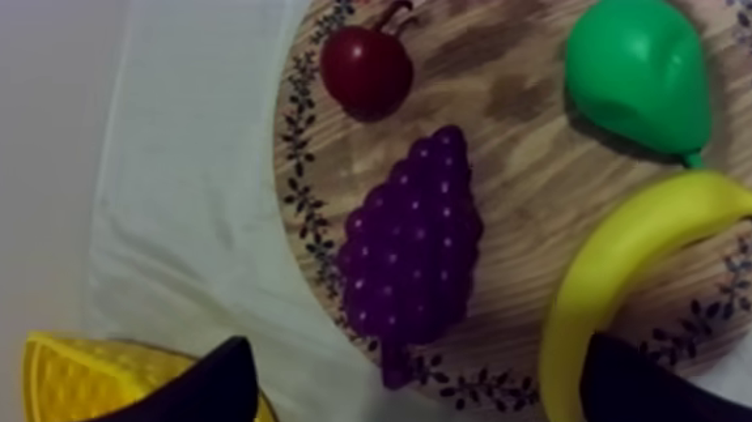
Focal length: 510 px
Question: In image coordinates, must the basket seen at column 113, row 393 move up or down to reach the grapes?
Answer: up

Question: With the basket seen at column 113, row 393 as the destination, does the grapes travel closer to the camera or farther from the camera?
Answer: farther

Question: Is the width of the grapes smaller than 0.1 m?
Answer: yep

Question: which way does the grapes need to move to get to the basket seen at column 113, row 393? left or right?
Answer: left

